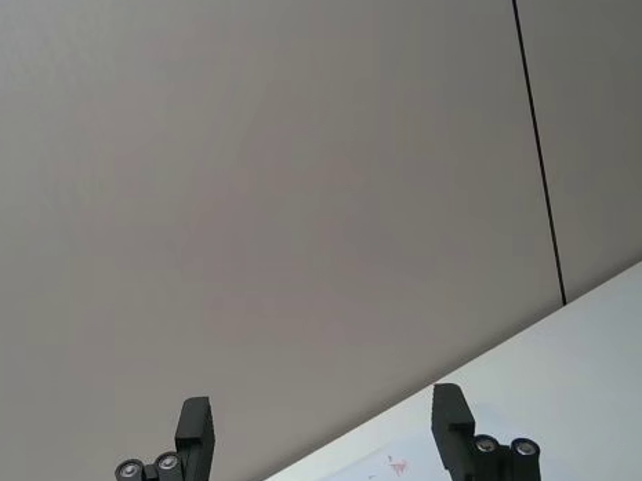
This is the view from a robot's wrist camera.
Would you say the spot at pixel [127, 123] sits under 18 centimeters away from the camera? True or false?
false
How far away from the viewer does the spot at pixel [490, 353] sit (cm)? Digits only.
45.0
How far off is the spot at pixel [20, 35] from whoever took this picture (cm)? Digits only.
32.3
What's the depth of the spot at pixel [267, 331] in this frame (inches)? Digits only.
17.4
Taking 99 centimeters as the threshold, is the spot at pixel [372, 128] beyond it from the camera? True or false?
false
